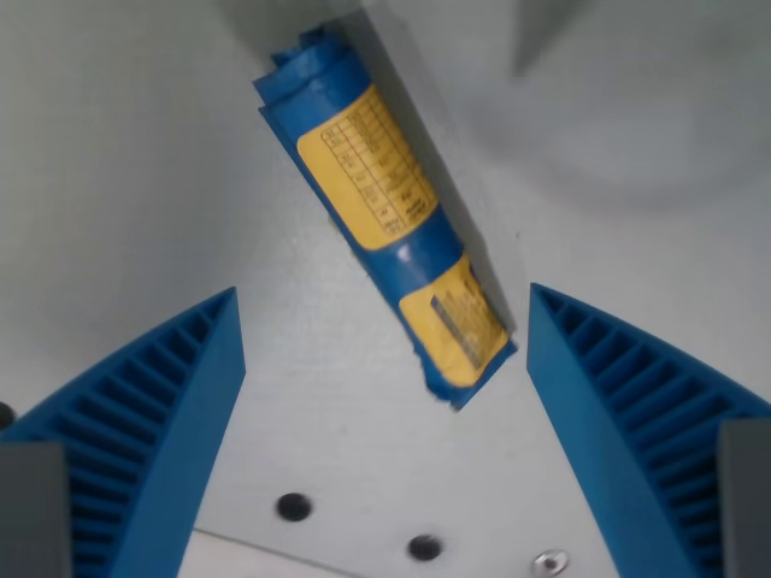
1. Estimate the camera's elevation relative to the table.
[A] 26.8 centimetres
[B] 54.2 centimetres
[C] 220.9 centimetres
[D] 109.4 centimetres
[A]
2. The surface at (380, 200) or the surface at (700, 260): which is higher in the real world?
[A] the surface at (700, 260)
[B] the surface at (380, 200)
[B]
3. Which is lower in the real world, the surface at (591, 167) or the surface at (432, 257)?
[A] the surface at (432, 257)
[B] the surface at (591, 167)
[B]
